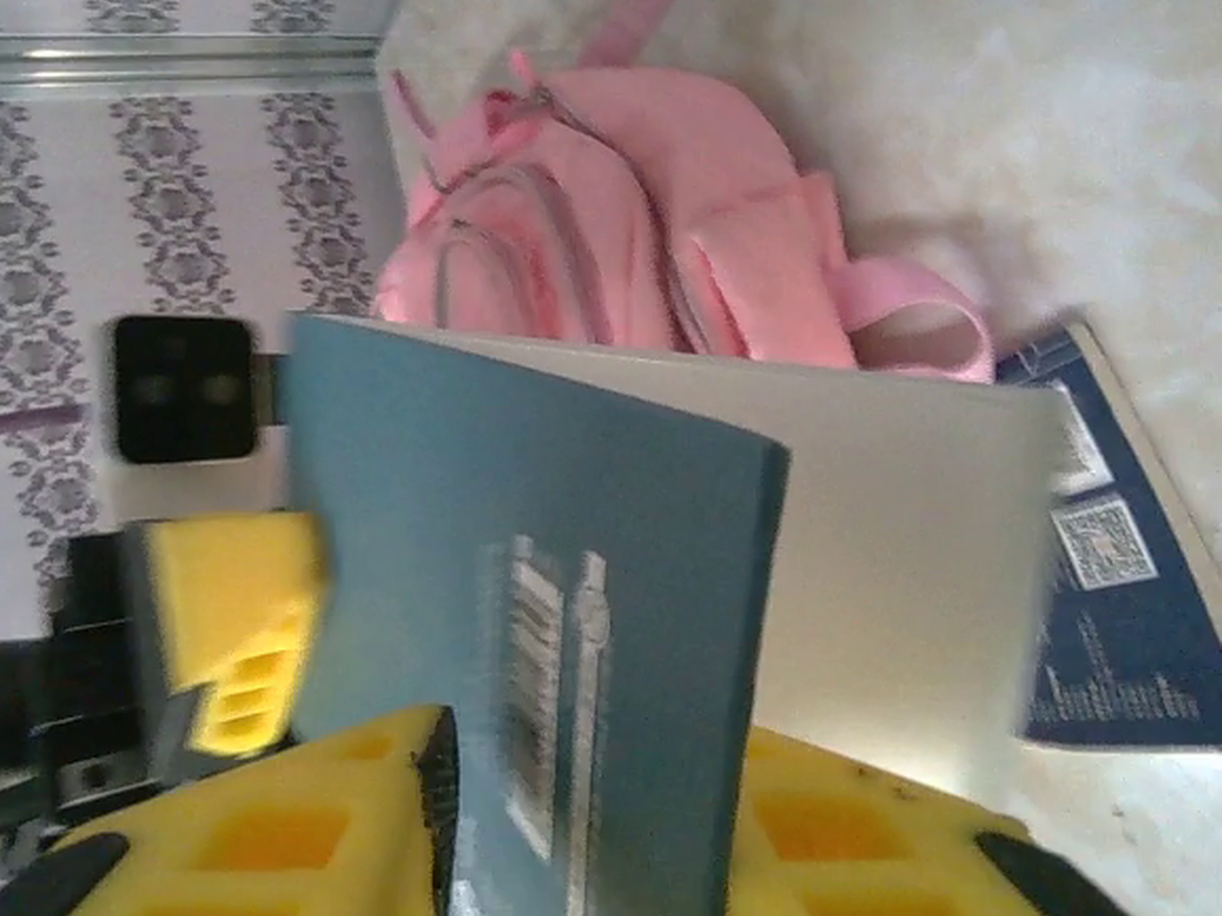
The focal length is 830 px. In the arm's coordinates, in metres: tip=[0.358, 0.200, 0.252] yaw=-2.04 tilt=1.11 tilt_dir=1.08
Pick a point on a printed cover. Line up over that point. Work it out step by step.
Printed cover: at (1130, 665)
Going straight down, the gripper lands: right of the picture
Error right in the picture ≈ -0.041 m
Error up in the picture ≈ -0.112 m
Picture right, in the arm's axes = (cos(yaw), sin(yaw)) = (cos(-2.04), sin(-2.04)) = (-0.452, -0.892)
Picture up, in the arm's axes = (-sin(yaw), cos(yaw)) = (0.892, -0.452)
Move = error right · picture right + error up · picture up = -0.041 · (-0.452, -0.892) + (-0.112) · (0.892, -0.452) = (-0.081, 0.087) m
New position = tip + move = (0.358, 0.200) + (-0.081, 0.087) = (0.277, 0.287) m
Distance to move = √((-0.081)² + 0.087²) = 0.119 m
Lined up before the move (within 0.02 m)? 0.119 ≥ 0.02, so no
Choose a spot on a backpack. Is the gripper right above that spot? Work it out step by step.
Backpack: at (619, 201)
Going straight down, the gripper lands: right of the picture
Error right in the picture ≈ -0.229 m
Error up in the picture ≈ 0.013 m
Picture right, in the arm's axes = (cos(yaw), sin(yaw)) = (cos(-2.04), sin(-2.04)) = (-0.452, -0.892)
Picture up, in the arm's axes = (-sin(yaw), cos(yaw)) = (0.892, -0.452)
Move = error right · picture right + error up · picture up = -0.229 · (-0.452, -0.892) + 0.013 · (0.892, -0.452) = (0.115, 0.198) m
New position = tip + move = (0.358, 0.200) + (0.115, 0.198) = (0.473, 0.398) m
Distance to move = √(0.115² + 0.198²) = 0.229 m
Lined up (within 0.02 m)? 0.229 ≥ 0.02, so no
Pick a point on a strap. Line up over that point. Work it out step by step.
Strap: at (619, 41)
Going straight down, the gripper lands: right of the picture
Error right in the picture ≈ -0.355 m
Error up in the picture ≈ 0.072 m
Picture right, in the arm's axes = (cos(yaw), sin(yaw)) = (cos(-2.04), sin(-2.04)) = (-0.452, -0.892)
Picture up, in the arm's axes = (-sin(yaw), cos(yaw)) = (0.892, -0.452)
Move = error right · picture right + error up · picture up = -0.355 · (-0.452, -0.892) + 0.072 · (0.892, -0.452) = (0.225, 0.284) m
New position = tip + move = (0.358, 0.200) + (0.225, 0.284) = (0.583, 0.484) m
Distance to move = √(0.225² + 0.284²) = 0.362 m
Lined up before the move (within 0.02 m)? 0.362 ≥ 0.02, so no
